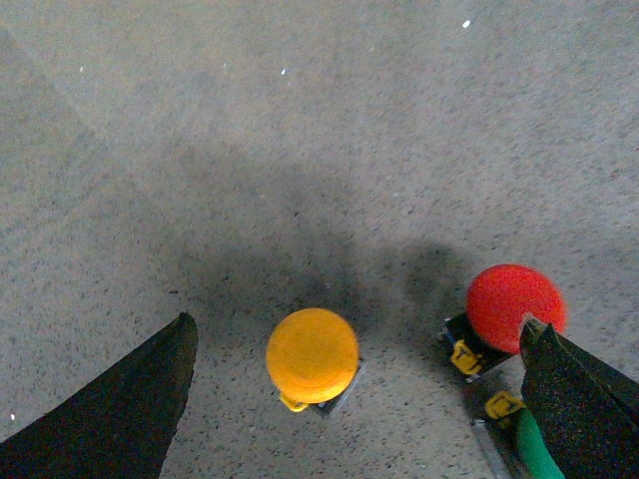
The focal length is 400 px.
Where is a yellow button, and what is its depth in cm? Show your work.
Pixel: (312, 355)
Opposite edges: (313, 307), (313, 404)
Size in pixels = 404 - 307 = 97 px
Real size ≈ 3.7 cm
Depth = focal length * real size / size in pixels = 400 * 3.7 / 97 = 15.3 cm
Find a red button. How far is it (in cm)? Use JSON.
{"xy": [514, 308], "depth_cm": 16.5}
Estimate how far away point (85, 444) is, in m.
0.060
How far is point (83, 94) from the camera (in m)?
0.396
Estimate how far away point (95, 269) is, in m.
0.280
